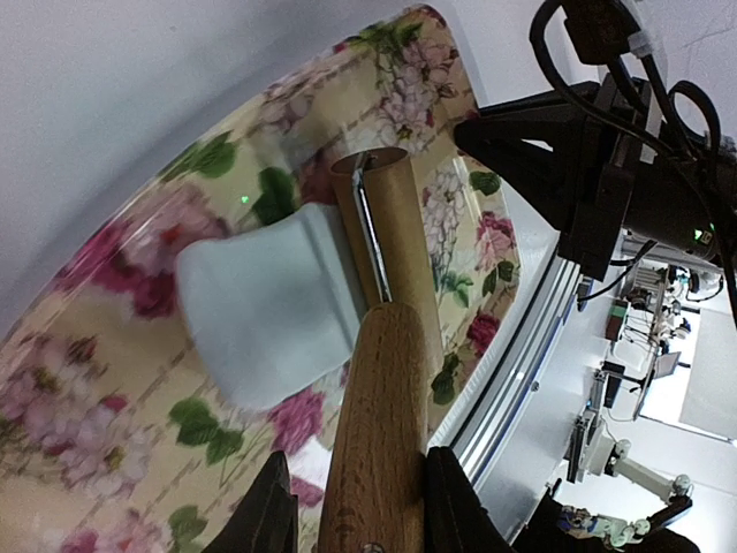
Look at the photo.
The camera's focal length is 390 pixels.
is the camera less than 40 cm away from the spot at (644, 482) nope
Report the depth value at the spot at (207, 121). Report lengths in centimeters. 10.9 cm
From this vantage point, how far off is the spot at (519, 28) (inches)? 9.0 in
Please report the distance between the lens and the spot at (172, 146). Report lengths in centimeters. 10.3 cm
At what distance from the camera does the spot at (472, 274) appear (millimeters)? 237 mm
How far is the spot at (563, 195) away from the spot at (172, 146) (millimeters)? 166 mm
